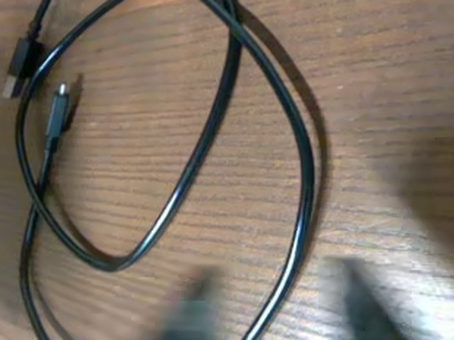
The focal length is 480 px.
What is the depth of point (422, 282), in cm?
13.3
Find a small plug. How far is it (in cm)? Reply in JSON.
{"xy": [29, 48], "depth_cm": 24.8}
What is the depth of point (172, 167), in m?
0.193
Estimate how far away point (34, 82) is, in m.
0.250
